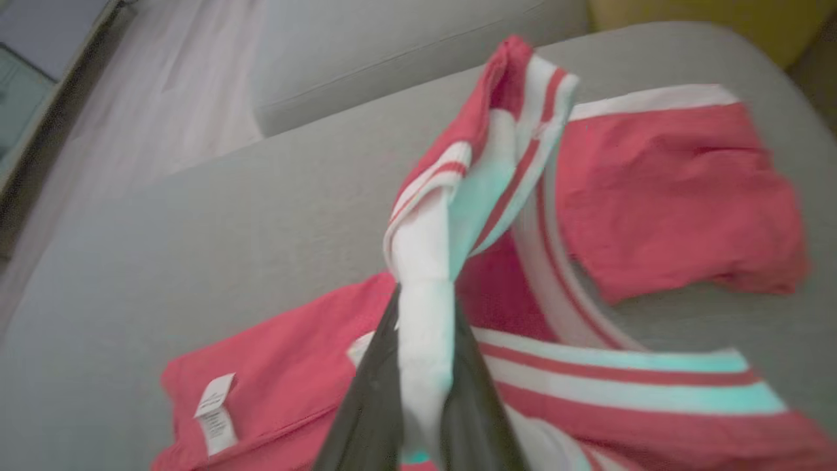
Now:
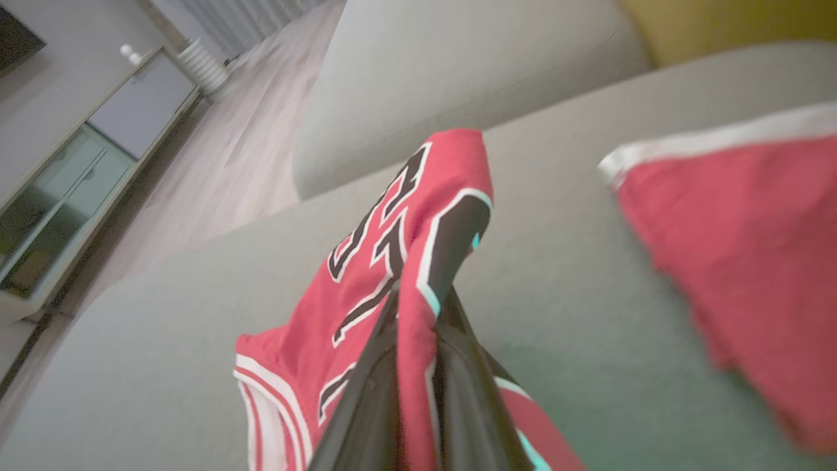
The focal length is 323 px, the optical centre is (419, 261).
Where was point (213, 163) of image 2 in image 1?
[147, 87]
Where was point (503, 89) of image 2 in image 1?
[457, 37]
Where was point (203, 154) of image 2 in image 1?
[133, 76]
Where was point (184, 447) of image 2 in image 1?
[191, 343]
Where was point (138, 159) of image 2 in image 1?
[57, 81]
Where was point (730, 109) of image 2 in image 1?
[623, 79]
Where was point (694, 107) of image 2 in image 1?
[599, 75]
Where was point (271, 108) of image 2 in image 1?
[210, 24]
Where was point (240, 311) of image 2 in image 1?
[224, 237]
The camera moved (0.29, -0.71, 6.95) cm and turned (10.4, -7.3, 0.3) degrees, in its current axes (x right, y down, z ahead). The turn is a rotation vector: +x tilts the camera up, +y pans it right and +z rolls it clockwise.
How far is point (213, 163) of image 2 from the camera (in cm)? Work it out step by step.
Match in image 1: (147, 87)
Lens distortion: too large to triangulate
Depth: about 178.7 cm
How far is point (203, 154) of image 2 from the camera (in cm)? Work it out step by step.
Match in image 1: (133, 76)
Lens distortion: too large to triangulate
Depth: about 197.0 cm
